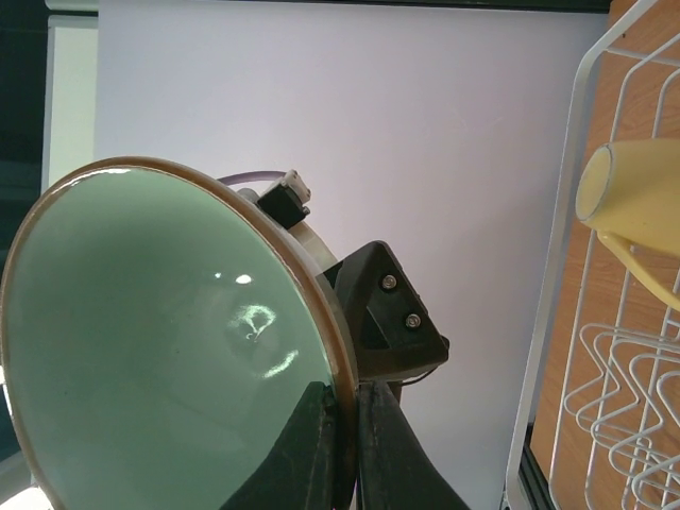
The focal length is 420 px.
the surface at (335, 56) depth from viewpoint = 752 mm
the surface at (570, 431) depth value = 542 mm
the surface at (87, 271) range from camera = 134 mm
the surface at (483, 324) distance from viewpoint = 751 mm
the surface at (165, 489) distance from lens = 131 mm
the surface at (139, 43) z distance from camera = 820 mm
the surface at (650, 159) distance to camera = 264 mm
